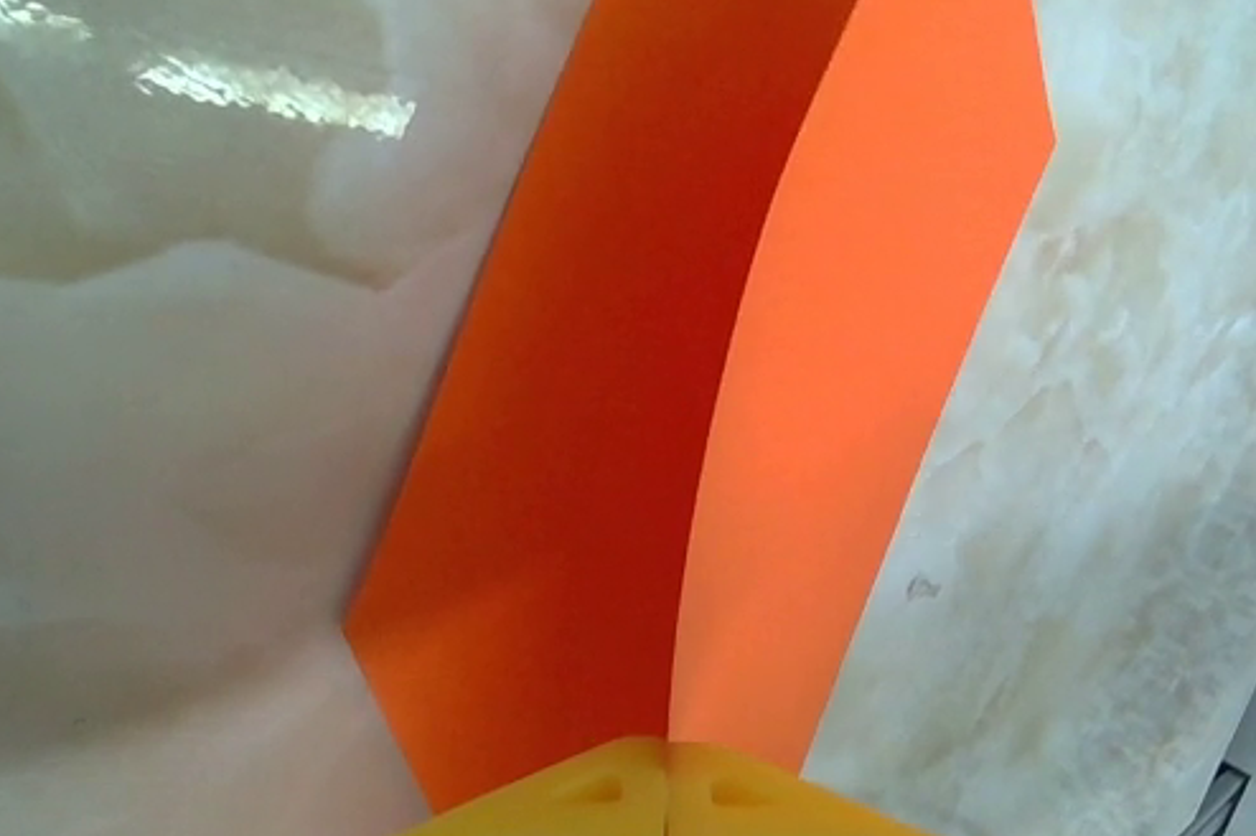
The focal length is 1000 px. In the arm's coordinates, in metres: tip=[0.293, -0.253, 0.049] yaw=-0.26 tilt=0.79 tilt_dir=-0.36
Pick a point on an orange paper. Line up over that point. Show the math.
Orange paper: at (695, 384)
Spot straight below the gripper: (524, 672)
Gap right in the picture ≈ 0.023 m
Gap up in the picture ≈ 0.028 m
Picture right, in the arm's axes = (cos(yaw), sin(yaw)) = (cos(-0.26), sin(-0.26)) = (0.966, -0.257)
Picture up, in the arm's axes = (-sin(yaw), cos(yaw)) = (0.257, 0.966)
Move = gap right × picture right + gap up × picture up = 0.023 × (0.966, -0.257) + 0.028 × (0.257, 0.966) = (0.029, 0.021) m
New position = tip + move = (0.293, -0.253) + (0.029, 0.021) = (0.322, -0.232) m
Distance to move = √(0.029² + 0.021²) = 0.036 m
Lined up before the move (within 0.02 m)? 0.036 ≥ 0.02, so no
